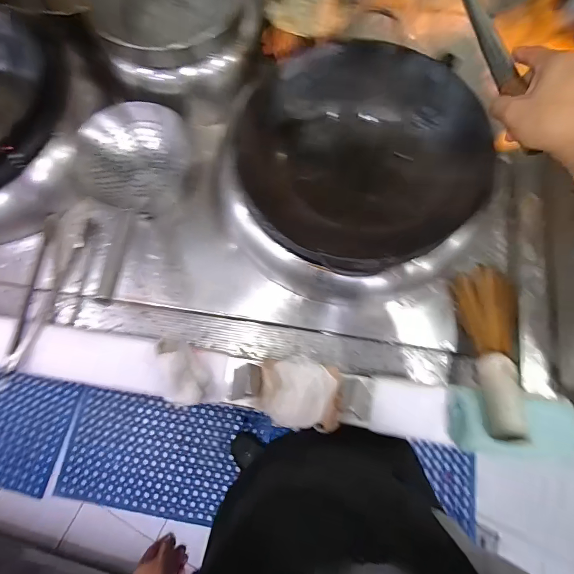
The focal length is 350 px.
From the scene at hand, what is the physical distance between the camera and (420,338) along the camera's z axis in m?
0.727

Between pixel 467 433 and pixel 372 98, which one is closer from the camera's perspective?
pixel 467 433

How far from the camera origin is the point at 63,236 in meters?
0.745

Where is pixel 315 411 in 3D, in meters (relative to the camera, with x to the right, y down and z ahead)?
(0.046, 0.210, 0.619)

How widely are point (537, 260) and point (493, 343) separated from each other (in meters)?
0.209

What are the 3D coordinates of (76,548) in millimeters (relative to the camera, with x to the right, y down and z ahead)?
(-792, 974, 1339)

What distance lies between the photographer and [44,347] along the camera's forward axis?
0.661 metres

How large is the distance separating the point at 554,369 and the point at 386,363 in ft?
0.931

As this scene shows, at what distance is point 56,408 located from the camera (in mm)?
1370

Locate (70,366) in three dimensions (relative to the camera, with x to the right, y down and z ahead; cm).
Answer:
(-42.9, 15.4, 69.0)

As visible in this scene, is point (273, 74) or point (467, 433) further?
point (273, 74)

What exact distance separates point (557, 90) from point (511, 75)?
0.092 m

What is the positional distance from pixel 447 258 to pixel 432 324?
0.137m

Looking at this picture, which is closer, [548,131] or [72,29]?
[548,131]

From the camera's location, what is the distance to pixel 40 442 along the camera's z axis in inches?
53.29

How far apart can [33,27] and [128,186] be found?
361 millimetres

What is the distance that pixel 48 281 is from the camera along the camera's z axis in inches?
27.68

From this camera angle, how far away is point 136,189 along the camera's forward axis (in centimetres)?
73.3

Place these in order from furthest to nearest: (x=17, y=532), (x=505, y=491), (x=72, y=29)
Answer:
(x=17, y=532), (x=505, y=491), (x=72, y=29)

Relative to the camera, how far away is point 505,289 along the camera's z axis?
667 mm

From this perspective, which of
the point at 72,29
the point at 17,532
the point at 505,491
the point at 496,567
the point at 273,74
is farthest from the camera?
the point at 17,532

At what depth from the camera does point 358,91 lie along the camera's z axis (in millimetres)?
702

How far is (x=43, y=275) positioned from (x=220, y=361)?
411mm
